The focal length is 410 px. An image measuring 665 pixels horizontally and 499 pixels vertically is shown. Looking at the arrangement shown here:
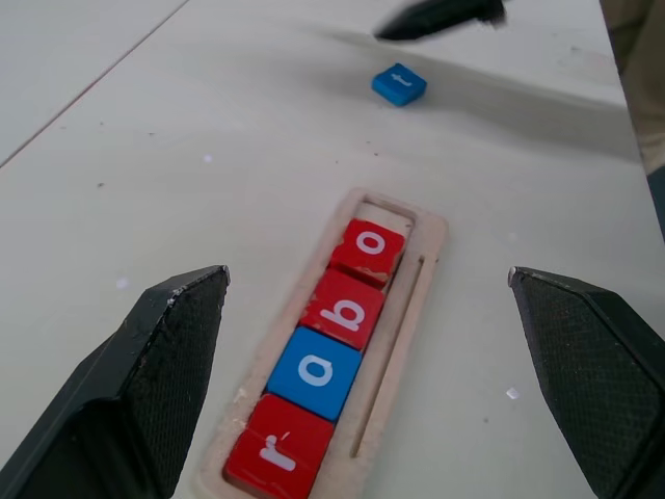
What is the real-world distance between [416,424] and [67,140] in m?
0.244

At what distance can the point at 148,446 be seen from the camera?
0.063 m

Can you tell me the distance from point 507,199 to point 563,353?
0.625ft

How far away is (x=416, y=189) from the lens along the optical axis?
0.807ft

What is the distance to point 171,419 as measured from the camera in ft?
0.228

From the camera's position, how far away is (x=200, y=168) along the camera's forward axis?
0.240 meters

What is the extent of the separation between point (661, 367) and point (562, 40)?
0.429 m

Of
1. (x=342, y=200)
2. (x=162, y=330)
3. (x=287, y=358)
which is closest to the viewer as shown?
(x=162, y=330)

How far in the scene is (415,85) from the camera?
0.964 ft

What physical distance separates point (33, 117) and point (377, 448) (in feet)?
0.868

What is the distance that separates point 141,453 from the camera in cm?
6.2

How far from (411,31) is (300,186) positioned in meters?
0.135

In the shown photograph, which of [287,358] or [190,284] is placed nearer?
[190,284]

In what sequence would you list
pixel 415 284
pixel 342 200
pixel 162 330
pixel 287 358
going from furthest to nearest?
pixel 342 200 → pixel 415 284 → pixel 287 358 → pixel 162 330

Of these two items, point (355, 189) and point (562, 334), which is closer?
point (562, 334)

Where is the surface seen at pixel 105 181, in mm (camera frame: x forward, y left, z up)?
(225, 125, 38)

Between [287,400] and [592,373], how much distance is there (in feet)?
0.382

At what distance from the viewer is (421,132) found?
10.88 inches

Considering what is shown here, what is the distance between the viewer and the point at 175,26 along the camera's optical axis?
0.314 m

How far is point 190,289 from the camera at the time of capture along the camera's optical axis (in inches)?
3.17

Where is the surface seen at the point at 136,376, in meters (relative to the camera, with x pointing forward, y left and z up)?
(0.060, 0.029, -0.019)

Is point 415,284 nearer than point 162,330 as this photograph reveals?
No

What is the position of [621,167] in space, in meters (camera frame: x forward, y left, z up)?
(0.287, -0.206, 0.059)
